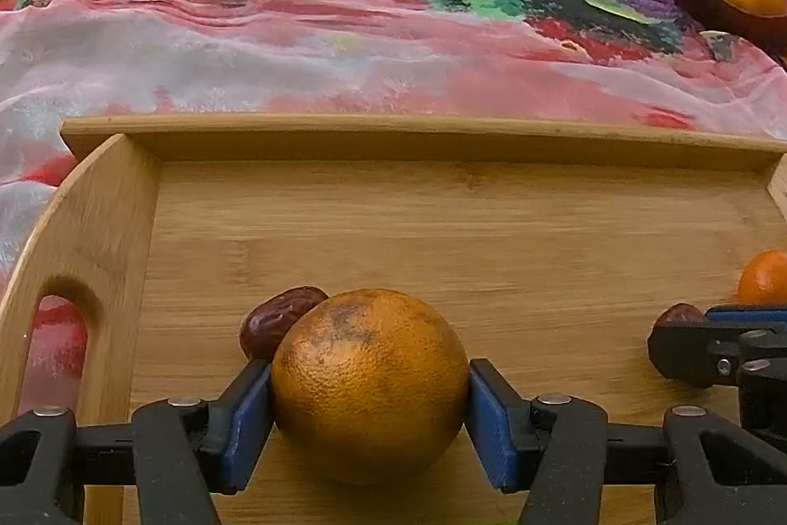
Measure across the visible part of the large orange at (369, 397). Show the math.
True size ≈ 4.5 cm
Opposite edges: (369, 289), (369, 484)
Size in the image = 484 - 289 = 195 px
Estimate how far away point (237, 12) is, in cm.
32.9
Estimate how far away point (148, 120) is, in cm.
22.8
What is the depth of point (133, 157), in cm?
22.2
